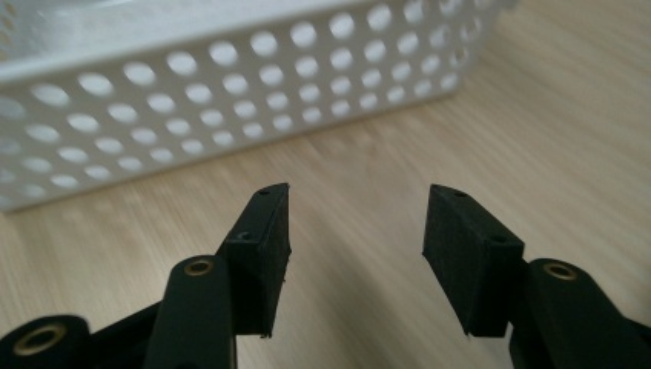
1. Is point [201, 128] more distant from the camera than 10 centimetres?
yes
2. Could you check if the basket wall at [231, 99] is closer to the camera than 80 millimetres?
no
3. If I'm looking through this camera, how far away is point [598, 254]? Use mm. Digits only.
138
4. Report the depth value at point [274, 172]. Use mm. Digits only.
163
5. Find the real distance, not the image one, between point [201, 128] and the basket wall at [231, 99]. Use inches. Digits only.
0.8
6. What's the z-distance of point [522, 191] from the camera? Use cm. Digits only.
15.3
